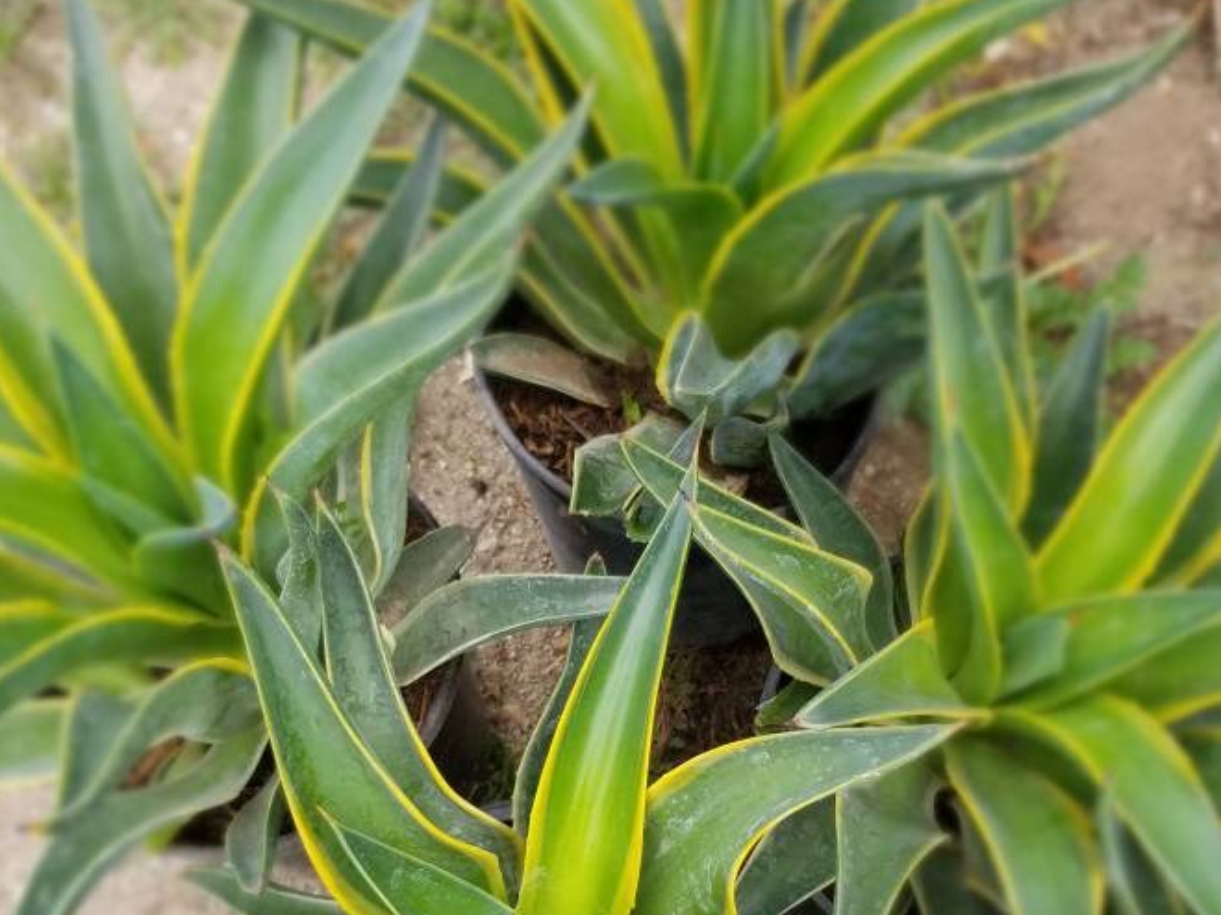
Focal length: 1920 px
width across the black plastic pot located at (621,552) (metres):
0.18
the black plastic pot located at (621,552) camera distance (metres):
1.04
